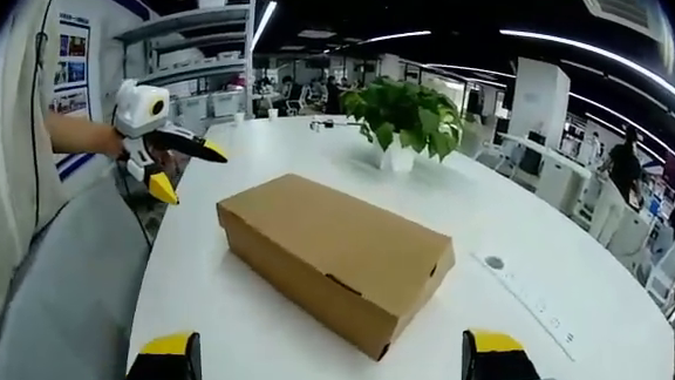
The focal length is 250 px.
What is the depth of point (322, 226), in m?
0.299
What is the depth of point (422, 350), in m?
0.252
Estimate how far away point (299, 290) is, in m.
0.280
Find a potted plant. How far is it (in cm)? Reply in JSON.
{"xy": [408, 119], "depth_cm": 59.5}
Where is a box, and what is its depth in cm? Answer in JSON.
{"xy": [361, 266], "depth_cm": 24.1}
